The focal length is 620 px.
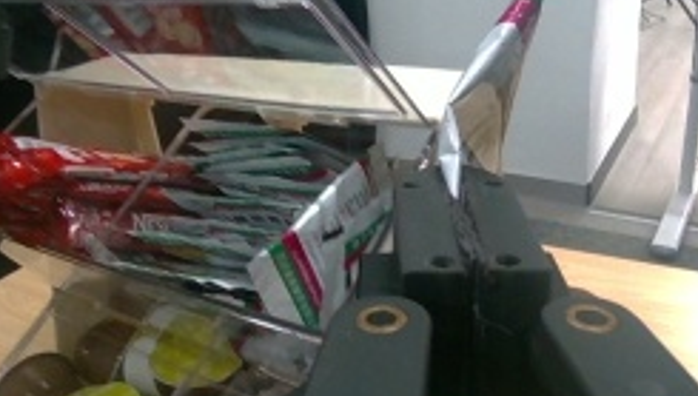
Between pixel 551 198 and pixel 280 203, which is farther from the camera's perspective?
pixel 551 198

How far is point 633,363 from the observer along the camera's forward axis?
0.201ft

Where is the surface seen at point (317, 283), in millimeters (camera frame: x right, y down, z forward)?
(-12, 34, 247)

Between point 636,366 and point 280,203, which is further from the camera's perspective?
point 280,203

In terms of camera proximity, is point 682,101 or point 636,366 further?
point 682,101

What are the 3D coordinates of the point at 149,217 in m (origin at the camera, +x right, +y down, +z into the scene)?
(-0.092, 0.009, 0.298)

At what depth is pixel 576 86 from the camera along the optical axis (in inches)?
70.83

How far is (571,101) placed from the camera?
1826 millimetres

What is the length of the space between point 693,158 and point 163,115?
1.802 m

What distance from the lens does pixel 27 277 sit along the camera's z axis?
0.675 metres

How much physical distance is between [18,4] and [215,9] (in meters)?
0.110

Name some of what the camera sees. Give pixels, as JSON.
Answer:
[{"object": "flat foil sachet", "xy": [491, 81]}]

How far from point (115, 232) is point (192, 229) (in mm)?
33

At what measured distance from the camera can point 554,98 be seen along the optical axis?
1.849 m

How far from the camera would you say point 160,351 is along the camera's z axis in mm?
377

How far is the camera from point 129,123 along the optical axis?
0.432 metres

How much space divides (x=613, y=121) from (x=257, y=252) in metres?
2.124

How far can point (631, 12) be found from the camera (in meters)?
2.056
